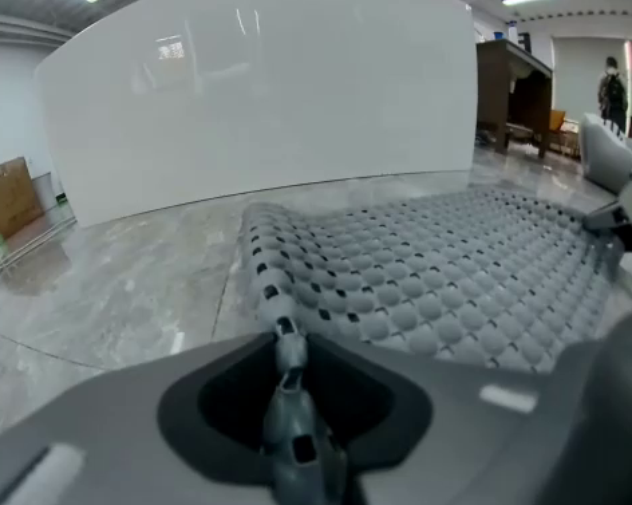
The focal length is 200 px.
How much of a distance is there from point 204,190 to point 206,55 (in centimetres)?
32.3

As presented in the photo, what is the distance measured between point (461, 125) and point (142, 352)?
0.85m

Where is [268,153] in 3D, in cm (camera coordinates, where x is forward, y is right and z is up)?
(43.7, -10.9, 23.5)

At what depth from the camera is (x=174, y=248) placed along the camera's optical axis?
0.27 m

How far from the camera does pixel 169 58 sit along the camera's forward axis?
0.26 metres

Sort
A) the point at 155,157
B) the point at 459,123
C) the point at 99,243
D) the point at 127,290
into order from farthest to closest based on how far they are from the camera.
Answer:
the point at 459,123 → the point at 155,157 → the point at 99,243 → the point at 127,290

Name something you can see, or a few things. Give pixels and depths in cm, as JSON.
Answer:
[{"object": "big white wall", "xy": [256, 94], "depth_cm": 35.7}]

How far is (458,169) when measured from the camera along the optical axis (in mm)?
575

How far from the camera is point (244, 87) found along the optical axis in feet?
1.12

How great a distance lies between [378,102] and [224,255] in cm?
49.3

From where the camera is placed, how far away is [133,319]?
160 millimetres

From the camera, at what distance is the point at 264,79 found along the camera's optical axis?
1.124 feet

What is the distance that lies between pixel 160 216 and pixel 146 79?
0.34m

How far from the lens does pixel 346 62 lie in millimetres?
353

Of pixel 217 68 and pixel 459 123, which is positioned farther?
pixel 459 123

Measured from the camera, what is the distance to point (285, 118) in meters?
0.40

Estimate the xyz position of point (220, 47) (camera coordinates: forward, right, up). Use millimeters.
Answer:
(278, -191, 438)

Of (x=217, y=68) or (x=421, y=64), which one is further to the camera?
(x=421, y=64)
